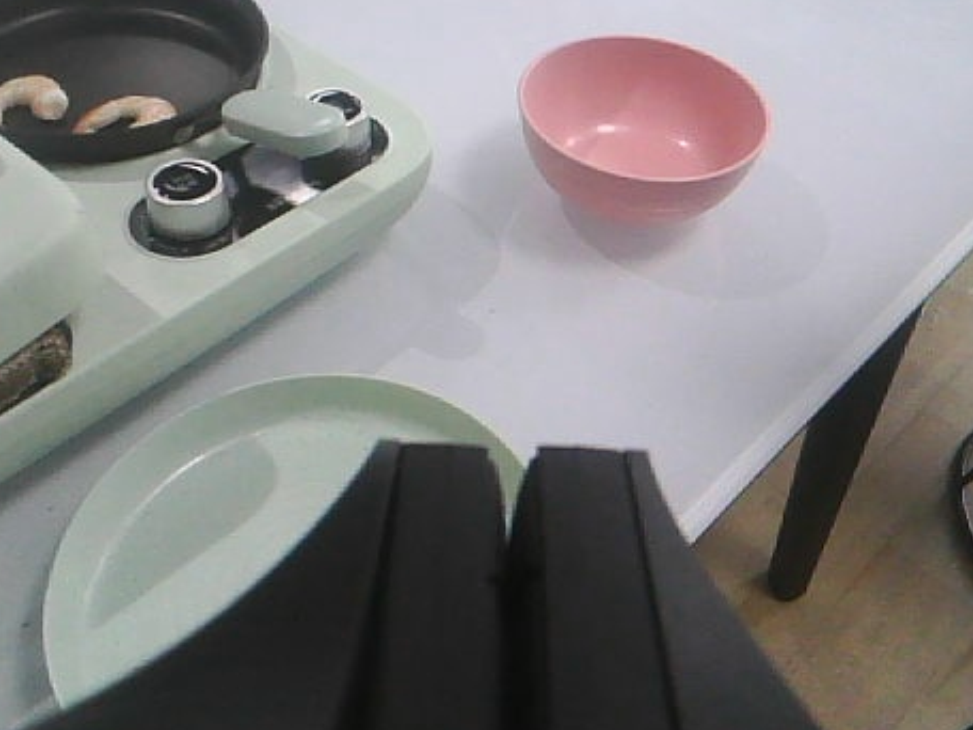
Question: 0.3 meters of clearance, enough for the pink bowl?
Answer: yep

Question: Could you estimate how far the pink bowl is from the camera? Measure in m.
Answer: 0.614 meters

